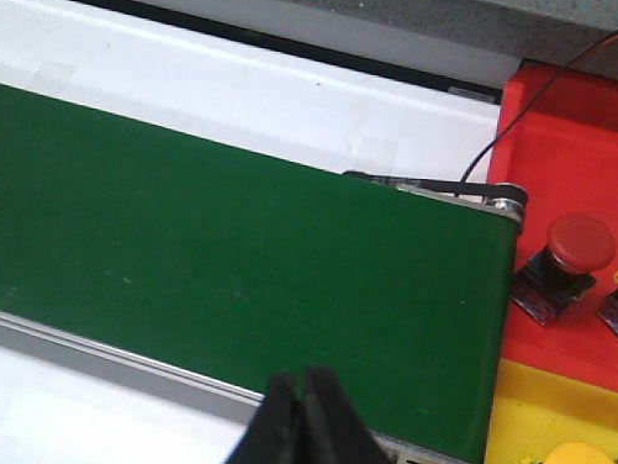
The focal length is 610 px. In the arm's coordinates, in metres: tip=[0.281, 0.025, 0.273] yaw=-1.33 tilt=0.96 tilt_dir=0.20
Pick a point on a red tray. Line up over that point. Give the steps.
Red tray: at (602, 147)
Spot straight below the gripper: below the picture
Gap right in the picture ≈ 0.246 m
Gap up in the picture ≈ 0.297 m
Picture right, in the arm's axes = (cos(yaw), sin(yaw)) = (cos(-1.33), sin(-1.33)) = (0.238, -0.971)
Picture up, in the arm's axes = (-sin(yaw), cos(yaw)) = (0.971, 0.238)
Move = gap right · picture right + gap up · picture up = 0.246 · (0.238, -0.971) + 0.297 · (0.971, 0.238) = (0.347, -0.168) m
Target = tip + move = (0.281, 0.025) + (0.347, -0.168) = (0.628, -0.143) m
Length of the move = √(0.347² + (-0.168)²) = 0.386 m
Lined up to begin with (within 0.02 m)? 0.386 ≥ 0.02, so no
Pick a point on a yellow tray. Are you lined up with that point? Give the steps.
Yellow tray: at (544, 409)
Spot straight below the gripper: below the picture
Gap right in the picture ≈ 0.155 m
Gap up in the picture ≈ 0.091 m
Picture right, in the arm's axes = (cos(yaw), sin(yaw)) = (cos(-1.33), sin(-1.33)) = (0.238, -0.971)
Picture up, in the arm's axes = (-sin(yaw), cos(yaw)) = (0.971, 0.238)
Move = gap right · picture right + gap up · picture up = 0.155 · (0.238, -0.971) + 0.091 · (0.971, 0.238) = (0.125, -0.129) m
Target = tip + move = (0.281, 0.025) + (0.125, -0.129) = (0.406, -0.104) m
Length of the move = √(0.125² + (-0.129)²) = 0.180 m
Lined up (within 0.02 m)? 0.180 ≥ 0.02, so no
